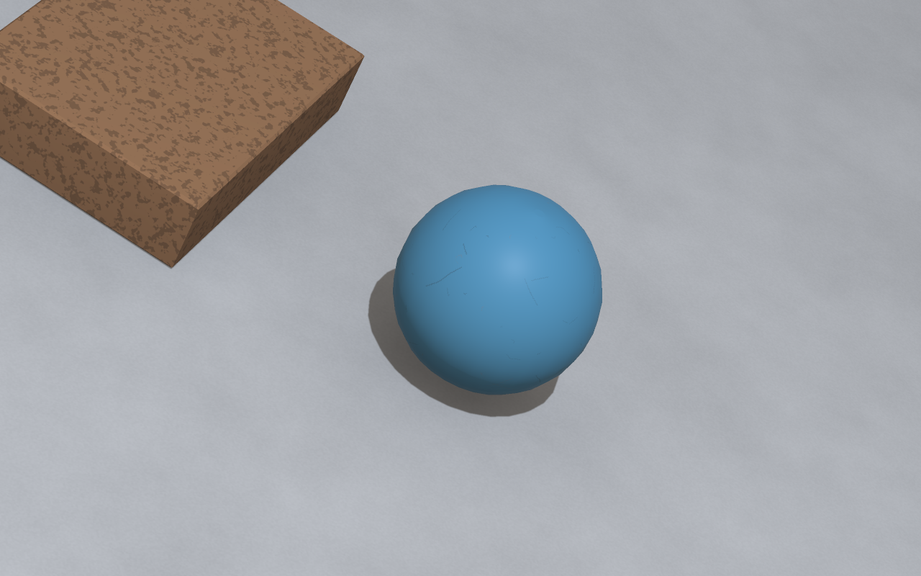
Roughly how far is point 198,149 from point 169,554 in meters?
0.13

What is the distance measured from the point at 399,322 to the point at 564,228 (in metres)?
0.05

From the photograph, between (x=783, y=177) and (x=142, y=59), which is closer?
(x=142, y=59)

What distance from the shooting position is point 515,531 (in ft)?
2.55

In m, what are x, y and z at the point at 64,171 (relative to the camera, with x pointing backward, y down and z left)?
(-0.799, -0.032, 0.107)

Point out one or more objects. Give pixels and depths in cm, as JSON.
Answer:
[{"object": "ball", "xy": [497, 289], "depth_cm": 77.4}]

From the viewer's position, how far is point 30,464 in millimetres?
723

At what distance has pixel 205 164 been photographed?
80.1cm

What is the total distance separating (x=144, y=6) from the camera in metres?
0.84

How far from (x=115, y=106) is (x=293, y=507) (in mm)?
129

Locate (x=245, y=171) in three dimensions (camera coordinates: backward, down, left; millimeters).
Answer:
(-812, -32, 59)

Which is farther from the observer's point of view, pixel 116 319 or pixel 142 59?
pixel 142 59

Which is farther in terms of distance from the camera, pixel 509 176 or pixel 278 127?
pixel 509 176

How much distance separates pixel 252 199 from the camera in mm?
837

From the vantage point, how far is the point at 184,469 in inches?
29.27

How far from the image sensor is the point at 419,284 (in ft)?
2.57

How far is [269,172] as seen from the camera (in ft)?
2.77
